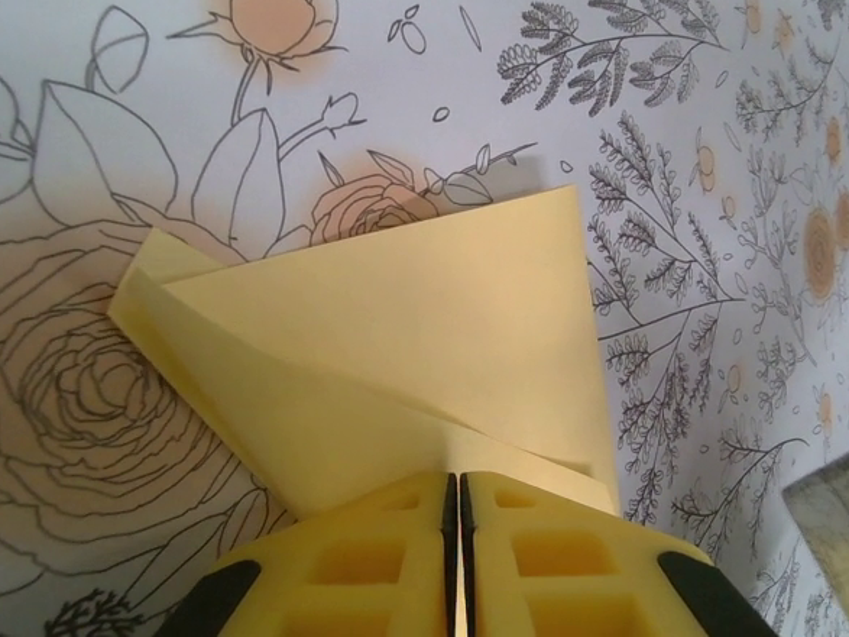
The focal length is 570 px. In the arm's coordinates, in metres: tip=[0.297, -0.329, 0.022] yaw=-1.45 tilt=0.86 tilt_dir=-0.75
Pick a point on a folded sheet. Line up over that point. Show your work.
Folded sheet: at (414, 333)
Going straight down, the gripper lands at: (432, 488)
Offset right in the image ~ -0.007 m
Offset up in the image ~ 0.027 m
Image right, in the arm's axes = (cos(yaw), sin(yaw)) = (cos(-1.45), sin(-1.45)) = (0.121, -0.993)
Image up, in the arm's axes = (-sin(yaw), cos(yaw)) = (0.993, 0.121)
Move = offset right * image right + offset up * image up = -0.007 * (0.121, -0.993) + 0.027 * (0.993, 0.121) = (0.026, 0.010) m
New position = tip + move = (0.297, -0.329) + (0.026, 0.010) = (0.323, -0.319) m
Distance to move = sqrt(0.026**2 + 0.010**2) = 0.028 m
Lined up to begin with (within 0.02 m)? 0.028 >= 0.02, so no
